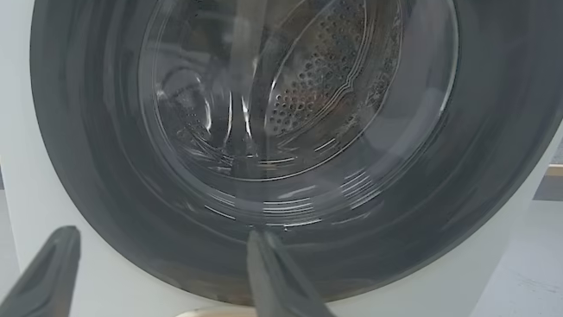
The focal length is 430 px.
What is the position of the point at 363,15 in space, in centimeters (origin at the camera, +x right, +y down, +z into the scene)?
(7.6, -13.8, 45.7)

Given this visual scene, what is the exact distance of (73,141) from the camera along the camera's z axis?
385 millimetres

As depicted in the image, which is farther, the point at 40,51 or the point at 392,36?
the point at 392,36

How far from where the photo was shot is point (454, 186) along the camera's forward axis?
0.493m

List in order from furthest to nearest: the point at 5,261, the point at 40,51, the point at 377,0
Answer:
the point at 5,261 > the point at 377,0 > the point at 40,51

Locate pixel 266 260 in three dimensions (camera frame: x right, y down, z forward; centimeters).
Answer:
(-0.3, 2.2, 9.4)

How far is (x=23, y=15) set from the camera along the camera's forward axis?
14.02 inches

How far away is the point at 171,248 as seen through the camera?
0.458 metres

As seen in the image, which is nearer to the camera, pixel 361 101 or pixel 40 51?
pixel 40 51

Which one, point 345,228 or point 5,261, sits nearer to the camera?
point 345,228

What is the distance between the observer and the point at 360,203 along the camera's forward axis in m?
0.514

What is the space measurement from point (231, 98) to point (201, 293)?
0.747ft

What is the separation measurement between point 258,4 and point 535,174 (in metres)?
0.369

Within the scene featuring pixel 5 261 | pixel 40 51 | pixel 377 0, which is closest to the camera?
pixel 40 51

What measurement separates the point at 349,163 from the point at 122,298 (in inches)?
12.96

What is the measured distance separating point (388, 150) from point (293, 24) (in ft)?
0.593

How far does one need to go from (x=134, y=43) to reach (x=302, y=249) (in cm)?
28.6

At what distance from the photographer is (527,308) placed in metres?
0.995

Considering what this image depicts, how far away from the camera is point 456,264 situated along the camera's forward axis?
1.957 feet

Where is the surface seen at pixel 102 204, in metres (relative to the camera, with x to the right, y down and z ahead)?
(-0.185, 0.047, 0.418)

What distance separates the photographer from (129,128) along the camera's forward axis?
1.387ft

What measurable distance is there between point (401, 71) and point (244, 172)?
7.62 inches

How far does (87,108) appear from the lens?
38.4cm
